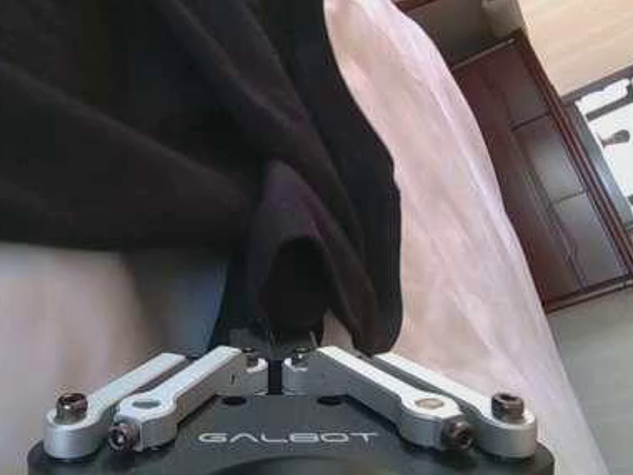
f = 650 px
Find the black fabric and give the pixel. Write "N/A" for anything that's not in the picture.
[44, 4]
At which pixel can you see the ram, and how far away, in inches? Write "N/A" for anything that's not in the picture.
N/A
